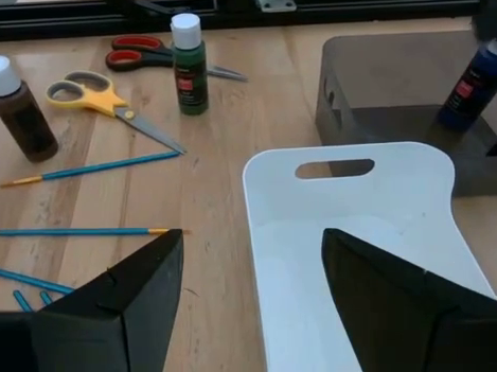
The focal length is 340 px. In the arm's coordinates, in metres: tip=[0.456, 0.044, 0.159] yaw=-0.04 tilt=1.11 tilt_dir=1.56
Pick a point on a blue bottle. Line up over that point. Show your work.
Blue bottle: at (475, 85)
Spot straight below the gripper: (248, 369)
Offset right in the image ≈ 0.224 m
Offset up in the image ≈ 0.221 m
Image right, in the arm's axes = (cos(yaw), sin(yaw)) = (cos(-0.04), sin(-0.04)) = (0.999, -0.040)
Image up, in the arm's axes = (-sin(yaw), cos(yaw)) = (0.040, 0.999)
Move = offset right × image right + offset up × image up = 0.224 × (0.999, -0.040) + 0.221 × (0.040, 0.999) = (0.233, 0.212) m
Target = tip + move = (0.456, 0.044) + (0.233, 0.212) = (0.689, 0.256) m
Distance to move = √(0.233² + 0.212²) = 0.315 m
Lined up before moving (within 0.02 m)? 0.315 ≥ 0.02, so no
